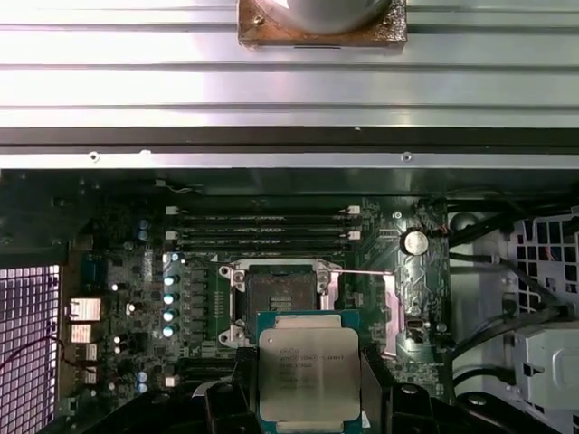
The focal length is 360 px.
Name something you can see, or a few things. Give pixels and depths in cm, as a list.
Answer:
- cpu (308, 362): 15.2 cm

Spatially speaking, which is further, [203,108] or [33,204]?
[203,108]

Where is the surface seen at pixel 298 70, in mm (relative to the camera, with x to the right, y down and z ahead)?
(10, -141, 335)

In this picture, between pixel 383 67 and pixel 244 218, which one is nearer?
pixel 244 218

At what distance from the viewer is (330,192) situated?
29.7 centimetres

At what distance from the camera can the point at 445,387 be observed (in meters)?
0.30

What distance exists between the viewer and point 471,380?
1.015 ft

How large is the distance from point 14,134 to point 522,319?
0.30 meters

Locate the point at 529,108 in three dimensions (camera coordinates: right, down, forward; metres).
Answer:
(0.228, -0.105, 0.334)

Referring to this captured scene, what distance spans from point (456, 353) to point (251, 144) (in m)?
0.23

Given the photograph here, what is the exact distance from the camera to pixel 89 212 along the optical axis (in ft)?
0.84

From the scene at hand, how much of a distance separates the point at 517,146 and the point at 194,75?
10.97 inches

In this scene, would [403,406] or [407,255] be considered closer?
[403,406]

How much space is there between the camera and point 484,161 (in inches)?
6.20

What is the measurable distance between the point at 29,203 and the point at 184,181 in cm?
9.9

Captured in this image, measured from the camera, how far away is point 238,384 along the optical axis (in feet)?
0.36

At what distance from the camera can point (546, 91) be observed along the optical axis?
0.34 meters

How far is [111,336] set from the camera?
295mm
